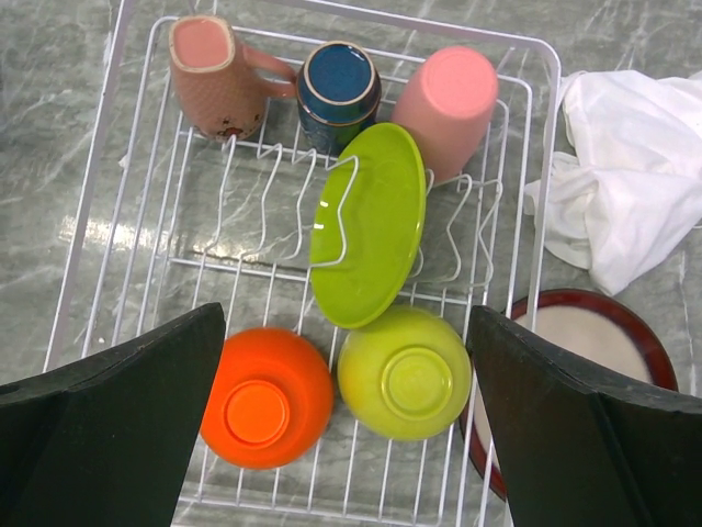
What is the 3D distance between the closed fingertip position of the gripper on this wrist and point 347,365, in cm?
19.1

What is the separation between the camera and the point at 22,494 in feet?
0.214

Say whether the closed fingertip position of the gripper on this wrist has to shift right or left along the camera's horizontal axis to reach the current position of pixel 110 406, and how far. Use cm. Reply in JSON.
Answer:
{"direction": "left", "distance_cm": 4.3}

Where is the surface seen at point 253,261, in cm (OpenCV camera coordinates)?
(-9.5, 0.1, 39.2)

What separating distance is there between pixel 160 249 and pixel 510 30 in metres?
0.402

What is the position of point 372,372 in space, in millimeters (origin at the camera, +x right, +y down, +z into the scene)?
(9, 80, 311)

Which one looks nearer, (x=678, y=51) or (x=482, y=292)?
(x=482, y=292)

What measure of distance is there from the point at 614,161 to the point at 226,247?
0.368 meters

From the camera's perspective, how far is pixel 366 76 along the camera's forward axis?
30.7cm

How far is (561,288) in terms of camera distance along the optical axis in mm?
411

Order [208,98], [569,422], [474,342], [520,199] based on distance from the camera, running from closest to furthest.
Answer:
[569,422], [474,342], [208,98], [520,199]

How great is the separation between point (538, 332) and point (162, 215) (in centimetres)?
35.8

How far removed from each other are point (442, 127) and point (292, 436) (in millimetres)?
241

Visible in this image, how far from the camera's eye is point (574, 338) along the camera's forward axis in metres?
0.396

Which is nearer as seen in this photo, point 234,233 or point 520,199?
point 520,199

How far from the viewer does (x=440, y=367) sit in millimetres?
312

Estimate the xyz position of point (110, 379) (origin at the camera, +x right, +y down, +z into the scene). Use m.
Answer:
(-0.049, 0.023, 0.084)

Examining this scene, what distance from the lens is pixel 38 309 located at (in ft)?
1.229

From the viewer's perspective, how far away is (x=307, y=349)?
34.6 cm

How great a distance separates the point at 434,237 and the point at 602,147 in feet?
0.588

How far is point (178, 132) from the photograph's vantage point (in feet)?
1.295

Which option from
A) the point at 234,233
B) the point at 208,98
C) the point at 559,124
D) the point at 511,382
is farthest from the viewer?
the point at 559,124

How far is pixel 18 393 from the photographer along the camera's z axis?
0.240 feet

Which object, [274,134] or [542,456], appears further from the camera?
[274,134]

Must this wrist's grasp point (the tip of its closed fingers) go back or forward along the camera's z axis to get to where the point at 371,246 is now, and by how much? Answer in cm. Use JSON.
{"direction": "forward", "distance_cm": 16.4}

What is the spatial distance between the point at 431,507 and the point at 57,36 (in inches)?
21.73

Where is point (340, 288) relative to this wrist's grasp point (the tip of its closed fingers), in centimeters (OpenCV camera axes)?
(-0.9, 0.2, 18.1)
